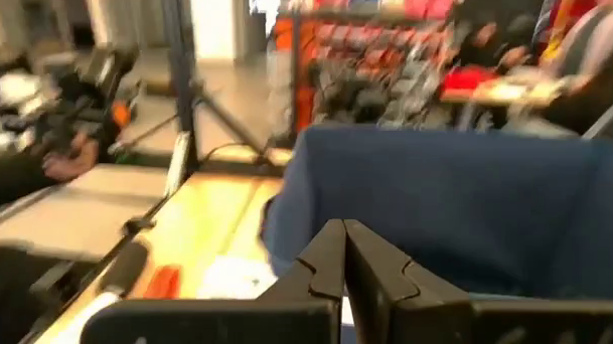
I'd like the distance from the camera to the spot at (364, 256). Use centimetres. Number only.
7.6
What's the straight distance from the spot at (319, 67) over to the spot at (364, 256), in centimetres? Number only.
79.4
Order the spot at (314, 53) and the spot at (59, 309) by distance to the camera: which is closest?
spot at (59, 309)
